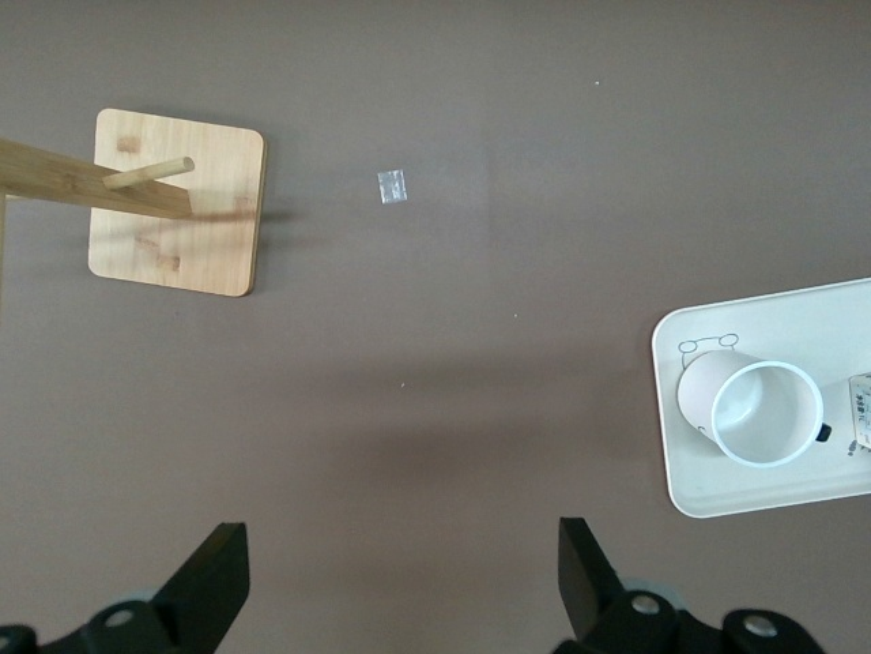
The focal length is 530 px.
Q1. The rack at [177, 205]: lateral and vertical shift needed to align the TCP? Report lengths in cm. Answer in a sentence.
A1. The move is 23.5 cm to the left and 15.2 cm up.

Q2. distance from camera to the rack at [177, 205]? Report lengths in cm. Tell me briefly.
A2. 48.8 cm.

